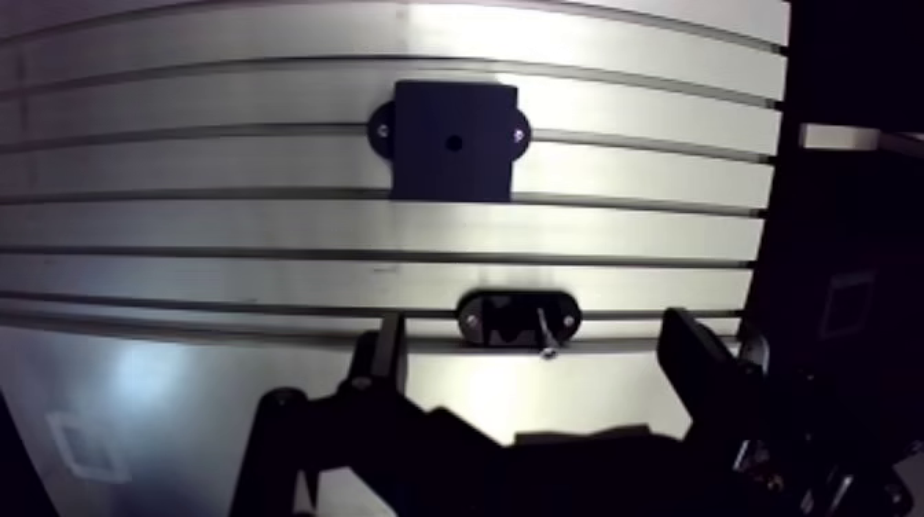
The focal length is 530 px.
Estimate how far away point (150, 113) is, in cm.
36.2
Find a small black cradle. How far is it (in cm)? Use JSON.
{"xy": [495, 316], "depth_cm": 42.4}
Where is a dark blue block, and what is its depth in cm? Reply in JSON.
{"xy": [454, 172], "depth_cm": 32.2}
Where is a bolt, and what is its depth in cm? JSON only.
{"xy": [549, 352], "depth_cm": 42.7}
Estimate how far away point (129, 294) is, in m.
0.417
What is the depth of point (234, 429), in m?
0.459
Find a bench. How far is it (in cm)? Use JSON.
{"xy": [206, 227], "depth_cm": 39.9}
